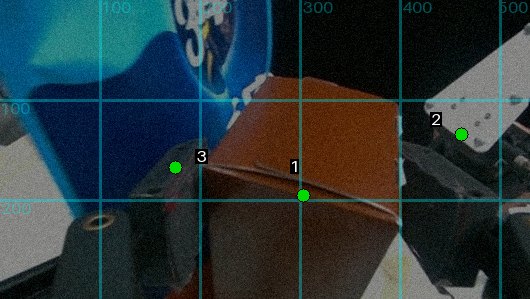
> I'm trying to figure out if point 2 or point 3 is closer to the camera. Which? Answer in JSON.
{"value": "point 3"}
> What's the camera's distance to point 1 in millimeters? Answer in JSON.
{"value_mm": 73}
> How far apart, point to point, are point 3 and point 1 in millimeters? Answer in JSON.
{"value_mm": 32}
